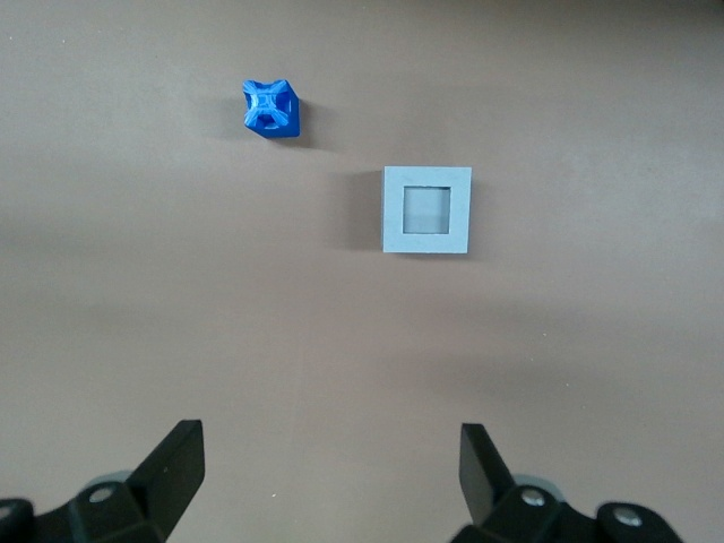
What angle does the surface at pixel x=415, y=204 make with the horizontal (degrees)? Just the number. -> 7
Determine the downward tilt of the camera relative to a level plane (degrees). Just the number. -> 80
